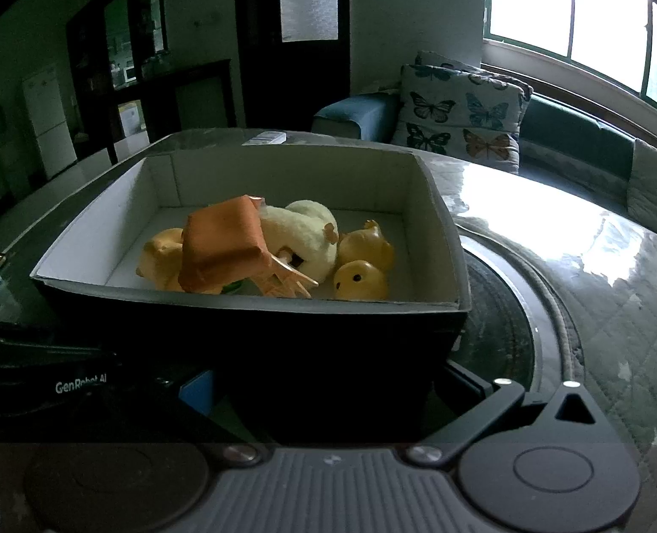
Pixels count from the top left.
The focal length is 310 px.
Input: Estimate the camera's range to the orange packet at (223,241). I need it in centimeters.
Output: 15.1 cm.
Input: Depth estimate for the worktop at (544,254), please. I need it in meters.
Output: 0.272 m.
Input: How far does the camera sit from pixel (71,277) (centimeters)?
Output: 19.7 cm.
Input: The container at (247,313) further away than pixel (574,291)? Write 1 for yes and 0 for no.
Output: 0
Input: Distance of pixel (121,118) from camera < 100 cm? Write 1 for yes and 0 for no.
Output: 0
